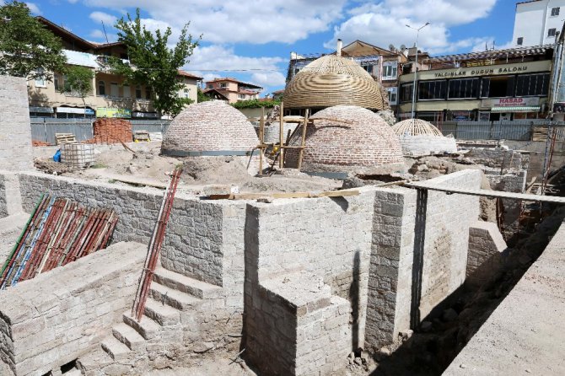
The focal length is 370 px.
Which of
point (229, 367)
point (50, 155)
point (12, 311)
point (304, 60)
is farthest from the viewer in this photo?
point (304, 60)

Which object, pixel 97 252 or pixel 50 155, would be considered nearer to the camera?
pixel 97 252

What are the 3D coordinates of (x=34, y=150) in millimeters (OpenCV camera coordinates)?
(-9354, -1418, 13938)

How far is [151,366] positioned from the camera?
597 centimetres

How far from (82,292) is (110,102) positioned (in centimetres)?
2701

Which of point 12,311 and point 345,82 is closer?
point 12,311

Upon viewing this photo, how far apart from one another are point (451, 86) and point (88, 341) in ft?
108

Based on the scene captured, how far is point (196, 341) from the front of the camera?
20.3 ft

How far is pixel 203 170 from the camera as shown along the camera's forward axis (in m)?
10.6

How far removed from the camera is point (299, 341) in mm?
5520

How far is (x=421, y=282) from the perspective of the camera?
7828 mm

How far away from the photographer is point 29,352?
5523mm

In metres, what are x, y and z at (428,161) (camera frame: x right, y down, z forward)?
(5.02, -0.91, 12.65)

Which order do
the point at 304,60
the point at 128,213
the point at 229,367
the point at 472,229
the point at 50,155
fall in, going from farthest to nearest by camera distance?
the point at 304,60 → the point at 50,155 → the point at 472,229 → the point at 128,213 → the point at 229,367

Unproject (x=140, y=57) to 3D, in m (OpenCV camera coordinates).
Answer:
(-10.38, -9.52, 26.94)

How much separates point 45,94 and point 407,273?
89.4ft

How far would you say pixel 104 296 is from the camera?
627 cm

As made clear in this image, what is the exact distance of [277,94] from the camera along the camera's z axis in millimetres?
52406

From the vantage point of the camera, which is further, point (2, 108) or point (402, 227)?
point (2, 108)

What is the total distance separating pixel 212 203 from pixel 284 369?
2885 millimetres

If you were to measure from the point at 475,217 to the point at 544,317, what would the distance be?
289 inches

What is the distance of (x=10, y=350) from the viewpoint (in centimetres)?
544

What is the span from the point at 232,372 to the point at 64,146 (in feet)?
32.5
